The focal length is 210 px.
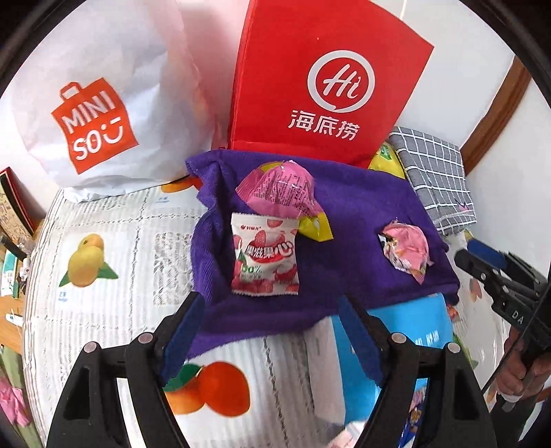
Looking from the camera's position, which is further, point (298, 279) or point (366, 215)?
point (366, 215)

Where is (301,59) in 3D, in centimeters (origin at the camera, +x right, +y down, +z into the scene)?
(3.1, -18.3, 15.6)

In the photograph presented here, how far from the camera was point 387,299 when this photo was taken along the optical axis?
8.05 inches

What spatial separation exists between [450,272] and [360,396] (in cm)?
24.0

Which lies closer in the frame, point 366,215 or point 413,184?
point 366,215

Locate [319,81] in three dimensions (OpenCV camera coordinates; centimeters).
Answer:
(5.2, -17.3, 18.0)

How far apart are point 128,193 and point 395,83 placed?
371 mm

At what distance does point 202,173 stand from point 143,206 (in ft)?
0.274

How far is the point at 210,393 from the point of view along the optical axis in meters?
0.137

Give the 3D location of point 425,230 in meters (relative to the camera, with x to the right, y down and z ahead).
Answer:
(0.246, -0.015, 0.273)

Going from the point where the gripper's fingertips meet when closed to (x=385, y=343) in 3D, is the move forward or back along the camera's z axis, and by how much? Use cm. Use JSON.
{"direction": "back", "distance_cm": 6.4}

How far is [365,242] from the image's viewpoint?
0.842 ft

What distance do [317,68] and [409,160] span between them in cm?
25.7

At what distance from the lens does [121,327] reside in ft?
0.482

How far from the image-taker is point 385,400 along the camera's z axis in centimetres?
4.2

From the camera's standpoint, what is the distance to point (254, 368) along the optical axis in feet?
0.522

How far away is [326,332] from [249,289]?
0.258 feet

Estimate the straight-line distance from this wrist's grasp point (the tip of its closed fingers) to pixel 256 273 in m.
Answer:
0.057

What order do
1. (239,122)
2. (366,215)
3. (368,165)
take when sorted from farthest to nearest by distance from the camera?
(368,165), (366,215), (239,122)

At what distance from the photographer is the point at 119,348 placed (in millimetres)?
62

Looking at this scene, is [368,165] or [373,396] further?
[368,165]

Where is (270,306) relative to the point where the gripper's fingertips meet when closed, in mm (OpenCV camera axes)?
(-1, 27, 57)

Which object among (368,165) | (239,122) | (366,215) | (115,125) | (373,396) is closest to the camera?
(373,396)

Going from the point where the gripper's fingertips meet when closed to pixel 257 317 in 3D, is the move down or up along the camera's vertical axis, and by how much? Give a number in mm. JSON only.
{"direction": "down", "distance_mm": 24}

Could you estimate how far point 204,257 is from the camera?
16.5cm

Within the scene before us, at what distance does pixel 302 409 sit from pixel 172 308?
150mm

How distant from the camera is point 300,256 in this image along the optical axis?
0.225 metres
